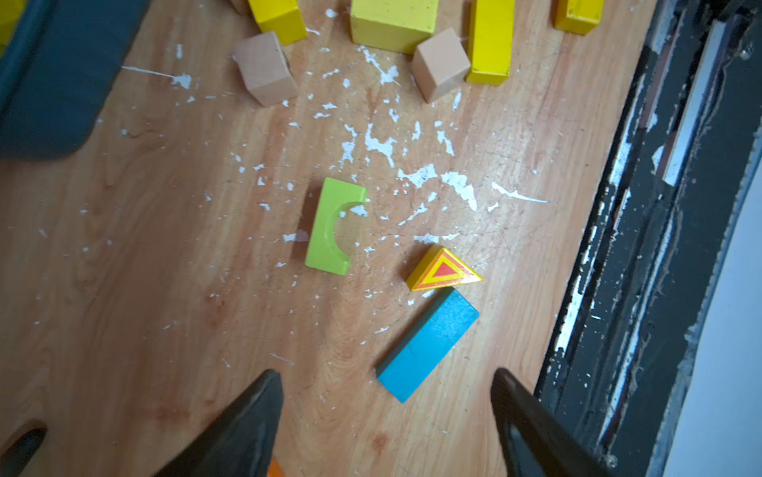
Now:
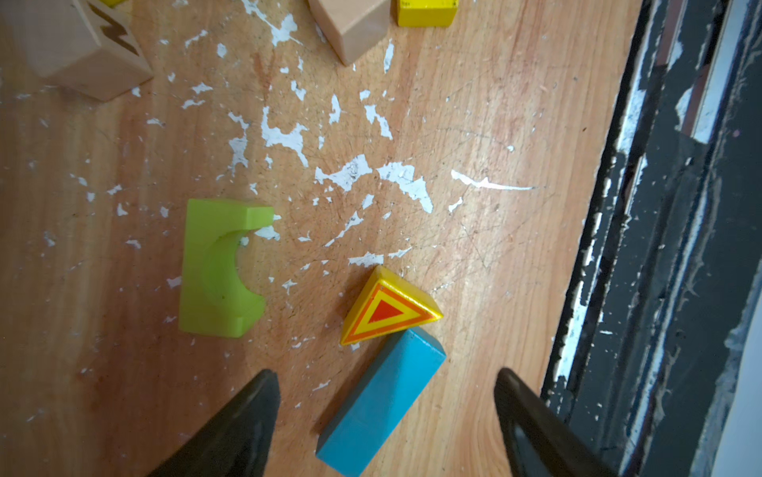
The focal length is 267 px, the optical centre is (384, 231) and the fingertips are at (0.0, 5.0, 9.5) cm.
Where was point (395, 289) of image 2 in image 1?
[452, 256]
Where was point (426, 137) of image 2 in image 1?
[476, 157]
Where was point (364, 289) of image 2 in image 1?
[426, 257]
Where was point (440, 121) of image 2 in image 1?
[487, 147]
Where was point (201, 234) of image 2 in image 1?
[331, 200]
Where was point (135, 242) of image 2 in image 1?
[266, 205]
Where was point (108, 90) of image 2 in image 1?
[271, 100]
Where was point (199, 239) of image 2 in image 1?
[329, 204]
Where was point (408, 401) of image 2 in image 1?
[445, 349]
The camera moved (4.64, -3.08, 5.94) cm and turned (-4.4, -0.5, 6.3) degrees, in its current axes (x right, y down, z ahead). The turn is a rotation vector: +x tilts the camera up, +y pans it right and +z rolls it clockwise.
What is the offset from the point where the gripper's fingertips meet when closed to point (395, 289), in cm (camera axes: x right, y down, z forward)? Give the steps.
Match in image 1: (452, 256)
Lens distortion: small
Without the rotation = (452, 256) rotated by (4.4, 0.5, -6.3) degrees = (455, 228)
Disparity in y = 228 - 289 = -61 px
Pixels from centre = 228 - 231 = -3 px
Depth = (focal length * move down - pixels from centre * move ahead) / disparity = (267 * (-3.08) - (-3) * 5.94) / (-61) = (-822.36 - (-17.82)) / (-61) = -804.54 / (-61) = 13.2 cm
Right of the camera ≈ 0.5 cm
Down from the camera ≈ 2.7 cm
Offset = (right, down, depth) - fingertips = (0.5, 2.7, 13.2) - (0.0, 5.0, 9.5) = (0.5, -2.3, 3.7) cm
If I closed now, would that point be between the fingertips? no
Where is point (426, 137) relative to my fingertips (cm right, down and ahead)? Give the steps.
Match in image 1: (476, 157)
Lens distortion: small
Without the rotation = (476, 157) rotated by (4.4, 0.5, -6.3) degrees = (471, 124)
Disparity in x = 471 - 426 = 45 px
Pixels from centre = 471 - 384 = 87 px
Depth = (focal length * move right - pixels from centre * move ahead) / disparity = (267 * 4.64 - 87 * 5.94) / 45 = (1238.88 - 516.78) / 45 = 722.1 / 45 = 16.0 cm
Right of the camera ≈ 2.5 cm
Down from the camera ≈ -5.3 cm
Offset = (right, down, depth) - fingertips = (2.5, -5.3, 16.0) - (0.0, 5.0, 9.5) = (2.5, -10.3, 6.5) cm
If I closed now, would that point be between the fingertips? no
